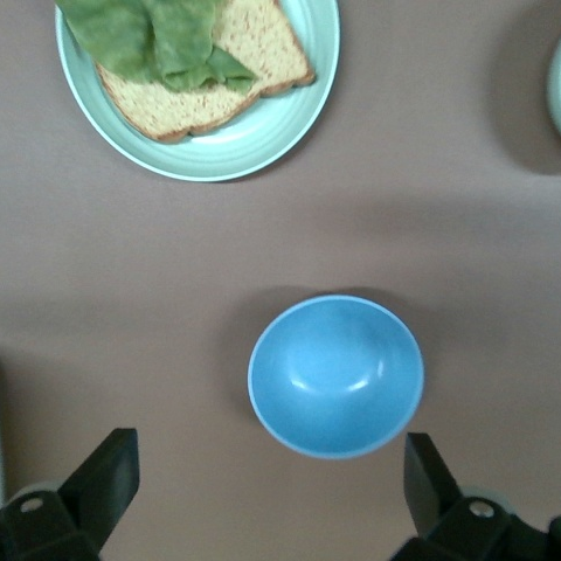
is the blue bowl seen at x=337, y=368 too far away for the fingertips if they can only reach 50 cm? Yes or no? -> No
which way vertically in the image should the gripper go to back away from the plate seen at x=267, y=131, down or up? -> down
Would the gripper fingertips undershoot the plate seen at x=267, y=131 given a forward move of 45 cm? Yes or no? -> No
If the gripper stays put, does the plate seen at x=267, y=131 need to shift left to align with it? Yes or no? -> No
